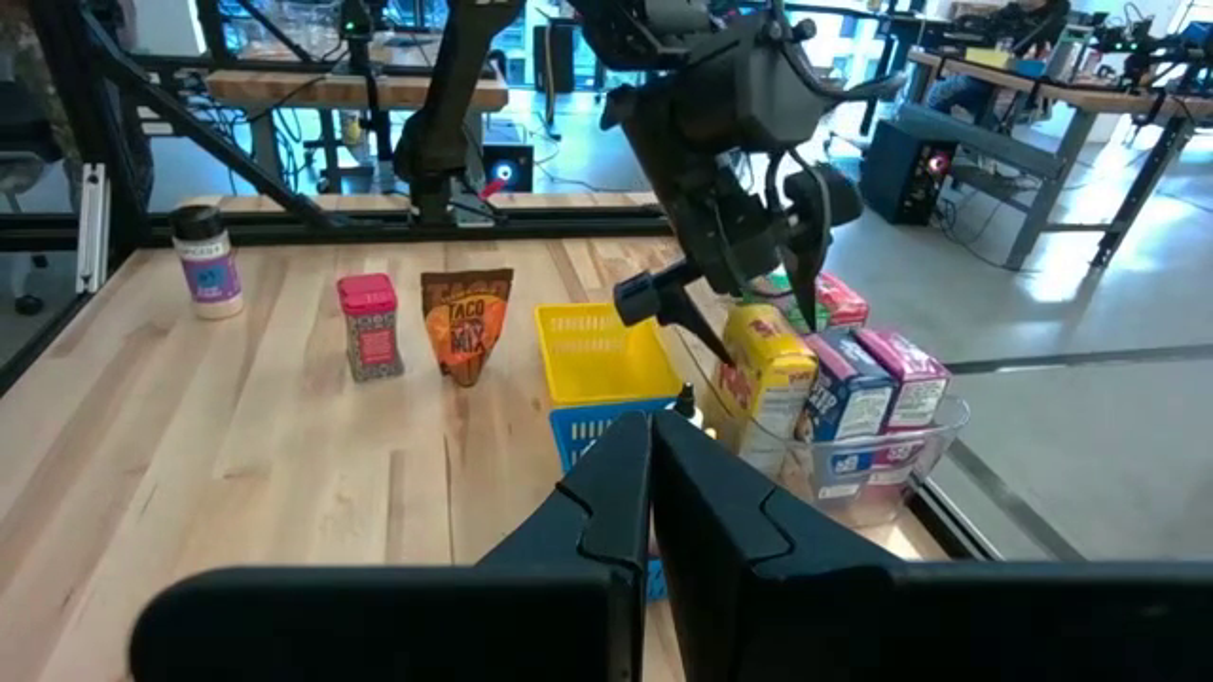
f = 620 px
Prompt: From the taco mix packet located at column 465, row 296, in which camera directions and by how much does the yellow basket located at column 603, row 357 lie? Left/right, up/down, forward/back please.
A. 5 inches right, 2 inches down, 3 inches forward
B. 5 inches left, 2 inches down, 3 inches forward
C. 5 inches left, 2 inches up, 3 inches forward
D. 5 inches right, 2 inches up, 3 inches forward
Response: A

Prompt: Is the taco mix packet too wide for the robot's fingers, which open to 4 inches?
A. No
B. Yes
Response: A

